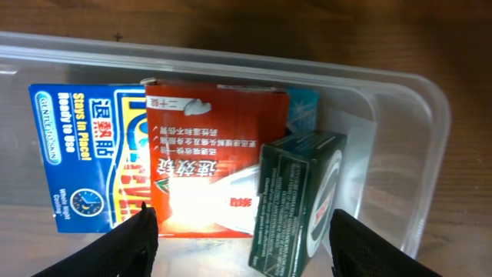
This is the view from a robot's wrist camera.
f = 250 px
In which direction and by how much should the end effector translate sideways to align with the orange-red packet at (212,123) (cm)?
Around 1.6 cm to the left.
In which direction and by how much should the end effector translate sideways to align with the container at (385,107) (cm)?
Around 10.8 cm to the right.
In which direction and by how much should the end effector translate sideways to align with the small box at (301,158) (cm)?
Around 2.7 cm to the right.
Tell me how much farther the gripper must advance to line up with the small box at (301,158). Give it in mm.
That'd be 28 mm.
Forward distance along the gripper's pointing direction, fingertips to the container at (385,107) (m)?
I'd say 0.111 m.
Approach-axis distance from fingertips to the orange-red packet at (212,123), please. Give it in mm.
Estimated 50 mm.
